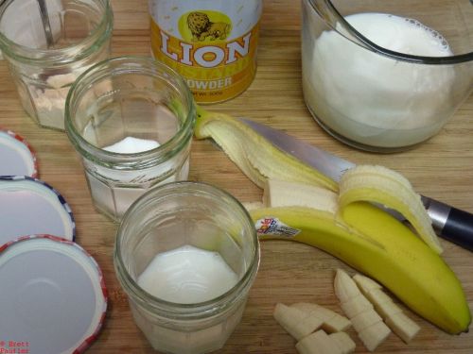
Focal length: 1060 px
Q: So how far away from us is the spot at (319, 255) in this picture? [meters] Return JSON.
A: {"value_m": 0.662}
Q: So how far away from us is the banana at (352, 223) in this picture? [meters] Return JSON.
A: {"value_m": 0.638}
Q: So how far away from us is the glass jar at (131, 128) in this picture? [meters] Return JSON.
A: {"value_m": 0.695}
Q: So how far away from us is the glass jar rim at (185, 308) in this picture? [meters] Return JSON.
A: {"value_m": 0.558}
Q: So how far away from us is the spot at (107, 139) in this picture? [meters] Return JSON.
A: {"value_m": 0.690}
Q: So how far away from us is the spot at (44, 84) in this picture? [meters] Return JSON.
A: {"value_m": 0.684}
